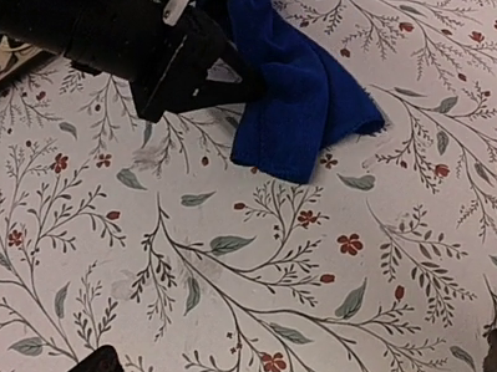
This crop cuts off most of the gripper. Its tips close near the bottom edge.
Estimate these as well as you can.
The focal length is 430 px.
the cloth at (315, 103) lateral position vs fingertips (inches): right by 0.5
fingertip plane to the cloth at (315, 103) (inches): 9.9
